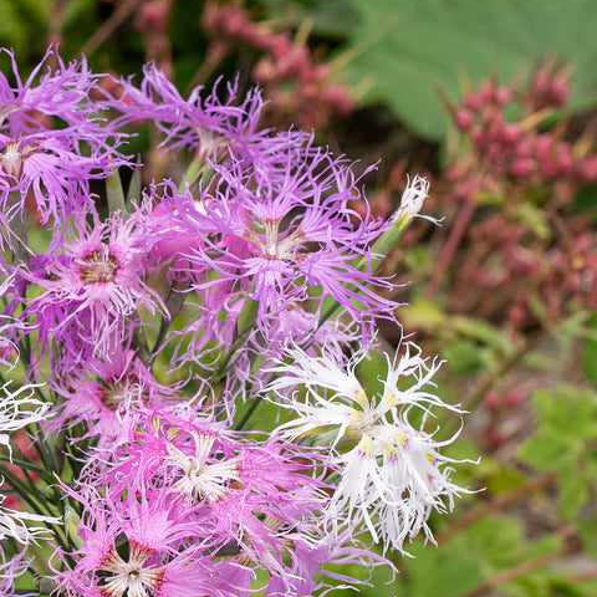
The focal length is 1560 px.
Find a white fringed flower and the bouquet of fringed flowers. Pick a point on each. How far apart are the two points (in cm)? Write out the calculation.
White fringed flower: pixel (374, 440), depth: about 35.8 cm
Bouquet of fringed flowers: pixel (85, 472), depth: about 37.4 cm
Offset across the image: about 6.7 cm
Depth offset = 37.4 - 35.8 = 1.6 cm
Straight-line distance = sqrt(offset across the image^2 + depth offset^2) = sqrt(6.7^2 + 1.6^2) = 6.9 cm
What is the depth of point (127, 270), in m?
0.37
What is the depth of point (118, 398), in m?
0.38
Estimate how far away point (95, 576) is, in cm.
36.4
